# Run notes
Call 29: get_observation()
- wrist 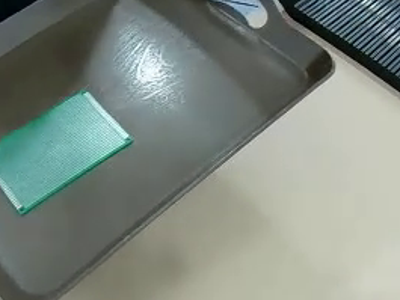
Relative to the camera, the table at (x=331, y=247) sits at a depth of 612 mm.
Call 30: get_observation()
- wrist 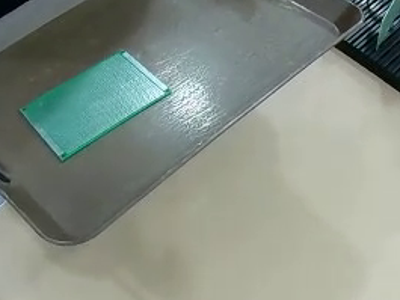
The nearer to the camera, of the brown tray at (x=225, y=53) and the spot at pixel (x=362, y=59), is the brown tray at (x=225, y=53).
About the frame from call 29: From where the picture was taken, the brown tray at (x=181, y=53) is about 589 mm away.
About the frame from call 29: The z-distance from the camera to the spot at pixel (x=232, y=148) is 510 mm.
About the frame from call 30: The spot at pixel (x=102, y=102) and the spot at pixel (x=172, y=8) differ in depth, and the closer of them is the spot at pixel (x=102, y=102).
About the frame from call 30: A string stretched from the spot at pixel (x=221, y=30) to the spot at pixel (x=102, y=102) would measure 159 mm.
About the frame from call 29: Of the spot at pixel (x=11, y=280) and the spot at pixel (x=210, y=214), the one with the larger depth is the spot at pixel (x=210, y=214).
